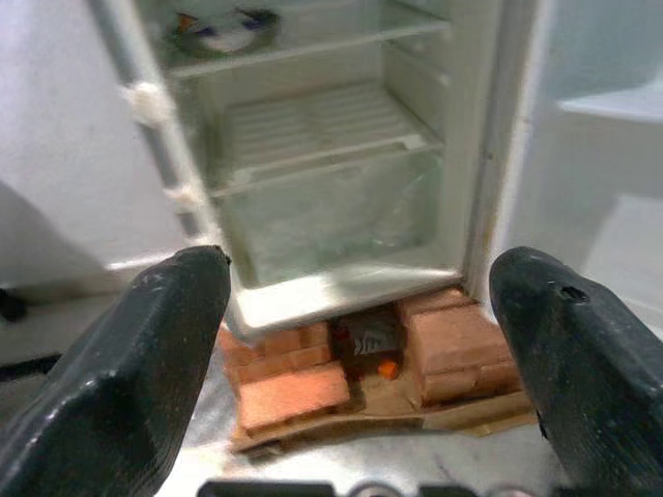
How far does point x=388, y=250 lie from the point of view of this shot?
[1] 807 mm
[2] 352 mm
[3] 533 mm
[1] 807 mm
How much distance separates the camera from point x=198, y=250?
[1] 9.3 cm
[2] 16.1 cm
[1] 9.3 cm
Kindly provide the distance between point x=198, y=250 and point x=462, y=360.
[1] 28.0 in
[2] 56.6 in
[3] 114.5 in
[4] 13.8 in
[1] 28.0 in
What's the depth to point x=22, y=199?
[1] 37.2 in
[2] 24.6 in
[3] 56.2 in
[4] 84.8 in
[1] 37.2 in
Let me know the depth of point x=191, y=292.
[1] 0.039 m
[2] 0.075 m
[2] 0.075 m
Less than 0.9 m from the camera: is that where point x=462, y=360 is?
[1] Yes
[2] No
[1] Yes
